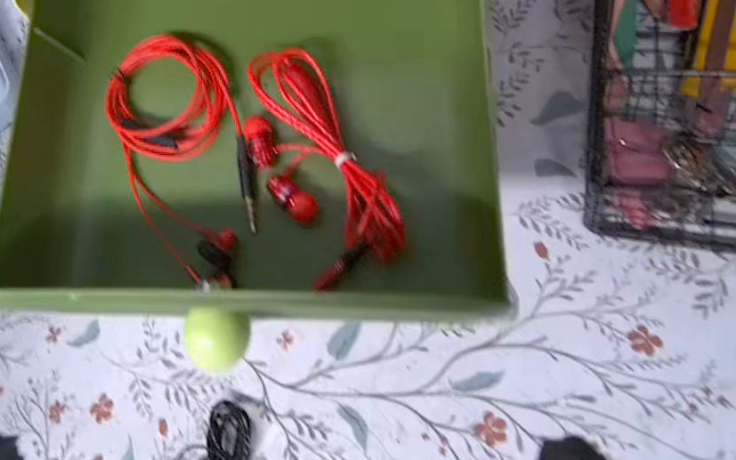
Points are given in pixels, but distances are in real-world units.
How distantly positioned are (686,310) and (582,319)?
0.051m

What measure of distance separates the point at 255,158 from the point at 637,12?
0.288 meters

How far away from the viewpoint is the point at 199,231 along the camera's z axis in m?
0.255

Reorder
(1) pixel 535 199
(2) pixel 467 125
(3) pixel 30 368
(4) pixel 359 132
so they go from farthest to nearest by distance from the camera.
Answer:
(3) pixel 30 368 > (1) pixel 535 199 > (4) pixel 359 132 > (2) pixel 467 125

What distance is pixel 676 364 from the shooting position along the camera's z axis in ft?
1.138

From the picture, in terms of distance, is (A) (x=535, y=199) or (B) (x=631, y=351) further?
(A) (x=535, y=199)

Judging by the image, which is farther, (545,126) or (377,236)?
(545,126)

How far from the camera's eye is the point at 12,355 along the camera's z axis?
16.94 inches

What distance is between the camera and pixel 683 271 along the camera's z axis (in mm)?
358

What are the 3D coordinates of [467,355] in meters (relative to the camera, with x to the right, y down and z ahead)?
(0.053, 0.063, 0.368)

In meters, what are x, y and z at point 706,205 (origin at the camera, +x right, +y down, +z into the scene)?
(0.167, -0.015, 0.330)

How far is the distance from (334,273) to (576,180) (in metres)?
0.206

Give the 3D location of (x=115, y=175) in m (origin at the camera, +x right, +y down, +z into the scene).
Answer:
(-0.120, -0.024, 0.268)

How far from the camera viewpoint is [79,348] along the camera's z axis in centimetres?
42.1

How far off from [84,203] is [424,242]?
0.156 m

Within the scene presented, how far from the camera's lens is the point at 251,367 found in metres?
0.393

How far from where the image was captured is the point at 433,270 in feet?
0.747

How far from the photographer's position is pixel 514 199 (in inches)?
15.28

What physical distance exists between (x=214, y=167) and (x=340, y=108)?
0.062 metres

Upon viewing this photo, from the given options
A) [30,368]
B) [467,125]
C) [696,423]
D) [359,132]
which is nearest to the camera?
[467,125]

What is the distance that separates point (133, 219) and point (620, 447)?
26.3cm

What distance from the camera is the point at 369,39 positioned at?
0.809 ft

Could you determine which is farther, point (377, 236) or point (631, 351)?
point (631, 351)
